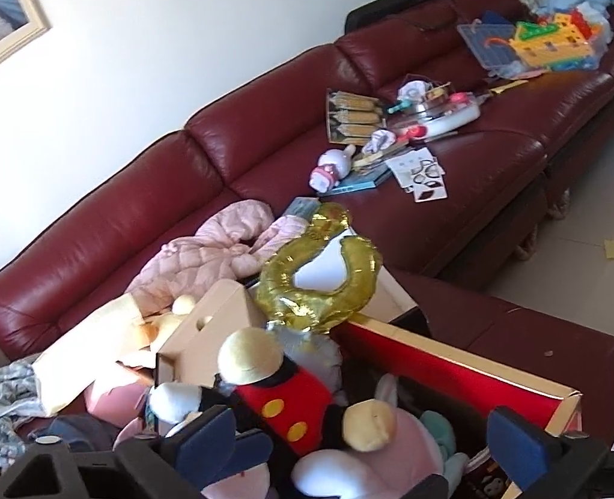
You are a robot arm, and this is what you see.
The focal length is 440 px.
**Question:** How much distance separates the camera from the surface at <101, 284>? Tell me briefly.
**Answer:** Depth: 1.29m.

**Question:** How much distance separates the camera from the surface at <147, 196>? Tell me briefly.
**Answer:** Depth: 1.36m.

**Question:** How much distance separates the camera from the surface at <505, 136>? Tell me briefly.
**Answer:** Depth: 1.30m.

